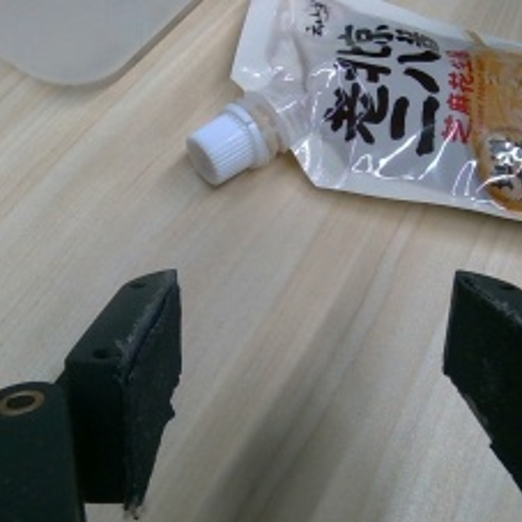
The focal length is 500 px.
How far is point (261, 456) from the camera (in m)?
0.130
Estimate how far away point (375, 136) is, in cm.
15.9
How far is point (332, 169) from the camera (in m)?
0.161
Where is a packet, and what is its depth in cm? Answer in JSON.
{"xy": [421, 111], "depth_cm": 15.9}
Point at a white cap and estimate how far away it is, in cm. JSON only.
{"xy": [226, 143], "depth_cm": 15.0}
